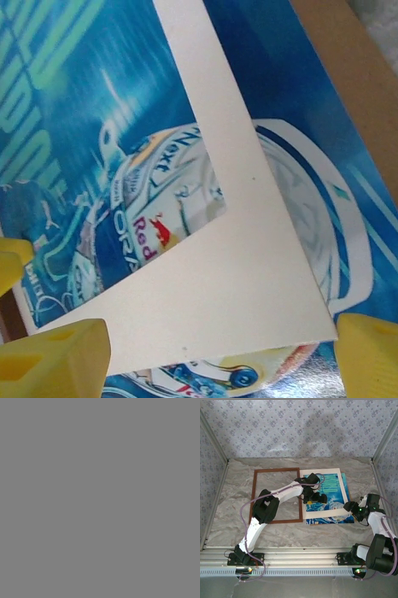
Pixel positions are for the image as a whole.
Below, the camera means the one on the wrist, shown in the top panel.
- fingertip-to-plain brown backing board seen at (388, 128) lateral offset: 5.7 cm right
- end effector to the plain brown backing board seen at (388, 128) axial: 4.4 cm
- Tool tip up/down in camera frame to the plain brown backing board seen at (388, 128): up
